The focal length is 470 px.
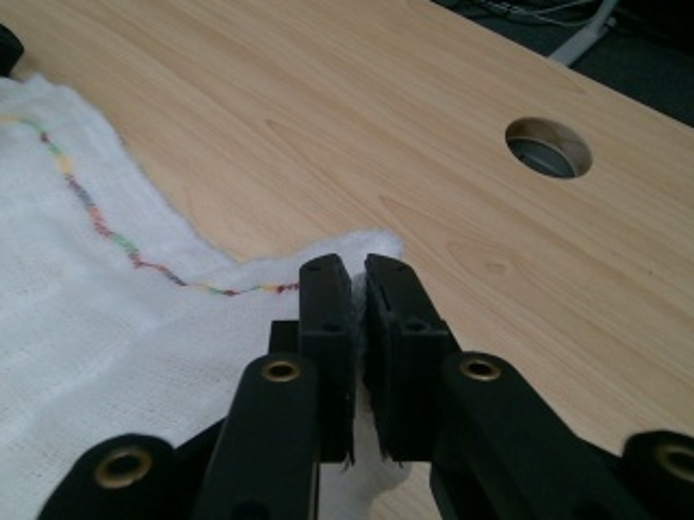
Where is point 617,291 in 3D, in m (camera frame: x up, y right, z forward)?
(-0.014, 0.123, 0.224)

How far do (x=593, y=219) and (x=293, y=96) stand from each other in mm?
172

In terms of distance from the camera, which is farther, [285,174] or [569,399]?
[285,174]

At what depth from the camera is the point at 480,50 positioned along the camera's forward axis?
12.67 inches

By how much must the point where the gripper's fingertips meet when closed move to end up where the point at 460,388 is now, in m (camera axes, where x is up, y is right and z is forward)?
(-0.011, 0.015, -0.046)

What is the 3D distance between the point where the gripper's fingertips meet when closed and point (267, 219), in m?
0.111

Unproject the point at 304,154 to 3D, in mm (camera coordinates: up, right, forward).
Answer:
(54, -22, 241)

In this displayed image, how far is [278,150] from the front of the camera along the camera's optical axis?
0.788 feet

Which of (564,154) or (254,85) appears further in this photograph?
(564,154)

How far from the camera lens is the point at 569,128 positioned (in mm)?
289

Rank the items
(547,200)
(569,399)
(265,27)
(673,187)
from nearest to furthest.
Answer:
1. (569,399)
2. (547,200)
3. (673,187)
4. (265,27)

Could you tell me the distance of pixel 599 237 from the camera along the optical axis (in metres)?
0.242

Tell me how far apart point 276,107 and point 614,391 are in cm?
21.0

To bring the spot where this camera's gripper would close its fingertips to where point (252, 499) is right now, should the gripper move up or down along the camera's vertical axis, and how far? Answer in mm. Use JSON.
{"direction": "down", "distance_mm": 18}

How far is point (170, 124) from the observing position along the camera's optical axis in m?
0.238

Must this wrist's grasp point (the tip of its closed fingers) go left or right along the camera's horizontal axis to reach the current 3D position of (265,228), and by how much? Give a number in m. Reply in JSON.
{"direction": "left", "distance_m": 0.038}

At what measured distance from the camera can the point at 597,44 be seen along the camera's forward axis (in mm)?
1666

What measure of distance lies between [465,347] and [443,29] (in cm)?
23.9

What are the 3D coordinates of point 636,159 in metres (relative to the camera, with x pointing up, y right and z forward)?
(0.058, 0.166, 0.282)

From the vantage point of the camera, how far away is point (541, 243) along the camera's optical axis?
0.233 m

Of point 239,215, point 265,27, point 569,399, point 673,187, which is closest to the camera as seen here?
point 569,399

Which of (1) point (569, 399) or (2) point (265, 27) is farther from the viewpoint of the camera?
(2) point (265, 27)

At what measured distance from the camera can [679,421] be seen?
193 millimetres

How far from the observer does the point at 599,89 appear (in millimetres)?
316

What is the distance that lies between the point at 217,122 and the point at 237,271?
102 mm

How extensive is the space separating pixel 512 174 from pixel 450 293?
8.9cm

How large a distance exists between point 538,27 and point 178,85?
175.3 centimetres
